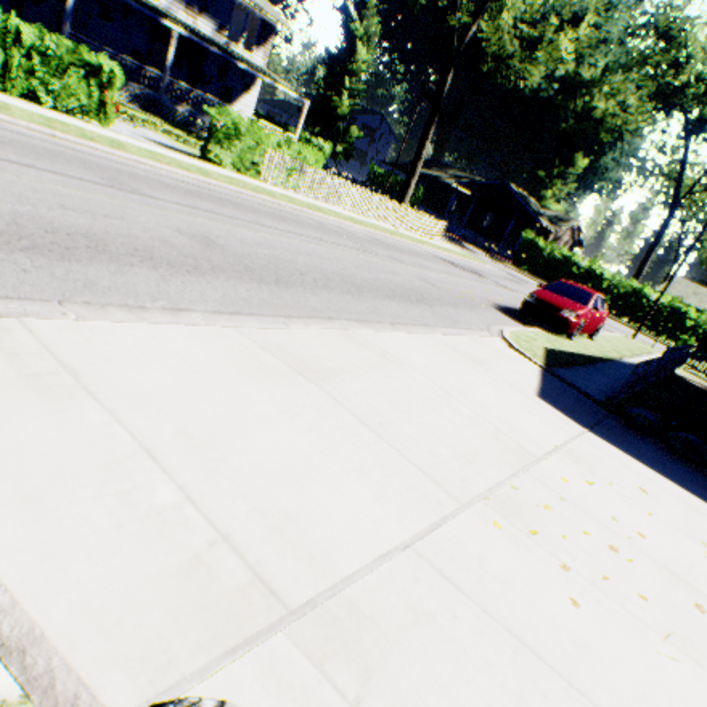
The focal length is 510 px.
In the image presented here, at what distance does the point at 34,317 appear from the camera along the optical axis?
14.3ft

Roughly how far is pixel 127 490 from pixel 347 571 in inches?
53.4

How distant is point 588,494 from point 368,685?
417 cm

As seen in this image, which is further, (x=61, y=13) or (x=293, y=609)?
(x=61, y=13)

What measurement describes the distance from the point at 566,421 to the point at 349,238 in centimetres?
1121

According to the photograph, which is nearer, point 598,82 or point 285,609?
point 285,609

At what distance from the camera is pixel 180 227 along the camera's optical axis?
30.7ft

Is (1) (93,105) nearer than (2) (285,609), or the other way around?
(2) (285,609)

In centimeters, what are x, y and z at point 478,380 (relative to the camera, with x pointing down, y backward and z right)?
(45, -781, 193)

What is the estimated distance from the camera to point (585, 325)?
16624mm

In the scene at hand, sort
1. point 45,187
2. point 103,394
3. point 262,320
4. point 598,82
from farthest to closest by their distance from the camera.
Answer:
point 598,82
point 45,187
point 262,320
point 103,394

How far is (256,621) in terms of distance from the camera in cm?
243

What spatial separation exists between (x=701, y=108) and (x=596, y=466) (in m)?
50.8

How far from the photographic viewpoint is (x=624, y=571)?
4261 millimetres

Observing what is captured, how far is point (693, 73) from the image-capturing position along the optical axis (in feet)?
142

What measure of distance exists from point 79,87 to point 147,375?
48.0 ft

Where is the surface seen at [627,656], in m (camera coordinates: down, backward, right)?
(2.08, -3.21, 1.88)

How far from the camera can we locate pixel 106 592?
228cm

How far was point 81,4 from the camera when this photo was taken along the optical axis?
99.1 ft

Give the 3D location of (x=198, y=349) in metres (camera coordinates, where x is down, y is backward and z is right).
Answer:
(0.00, -5.00, -1.46)

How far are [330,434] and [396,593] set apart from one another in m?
1.69

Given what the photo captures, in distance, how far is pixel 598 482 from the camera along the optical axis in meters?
6.01

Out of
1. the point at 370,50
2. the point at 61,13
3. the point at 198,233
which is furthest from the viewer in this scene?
the point at 370,50
